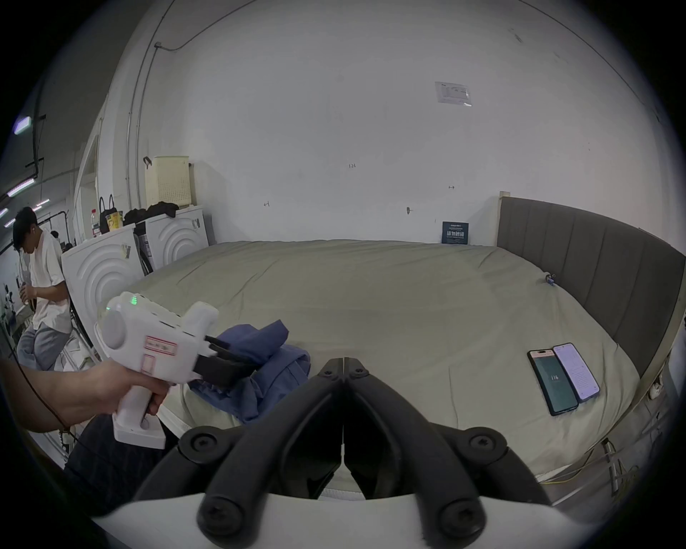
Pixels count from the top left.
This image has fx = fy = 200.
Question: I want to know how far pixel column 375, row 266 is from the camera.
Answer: 767mm.

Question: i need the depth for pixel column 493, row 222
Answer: 1046mm.

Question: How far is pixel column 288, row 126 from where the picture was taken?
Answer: 1104mm.

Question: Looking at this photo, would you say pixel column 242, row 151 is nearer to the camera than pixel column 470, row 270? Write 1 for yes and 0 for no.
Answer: 0

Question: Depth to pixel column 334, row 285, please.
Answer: 643mm.

